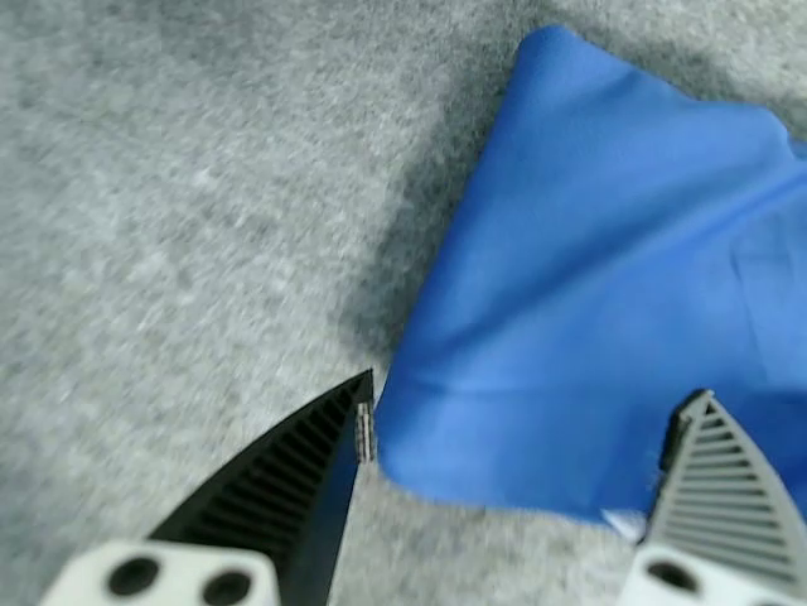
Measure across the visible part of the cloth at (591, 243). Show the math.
Physical size: about 13.1 cm
Endpoints: (591, 46), (591, 520)
Size in pixels = 520 - 46 = 474 px
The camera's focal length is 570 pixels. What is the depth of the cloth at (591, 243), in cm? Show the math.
Depth = focal length * physical size / size in pixels = 570 * 13.1 / 474 = 15.8 cm
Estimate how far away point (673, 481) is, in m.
0.090
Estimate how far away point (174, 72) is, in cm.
16.9
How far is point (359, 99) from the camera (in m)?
0.174
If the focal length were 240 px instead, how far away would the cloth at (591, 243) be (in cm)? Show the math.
Depth = focal length * physical size / size in pixels = 240 * 13.1 / 474 = 6.6 cm
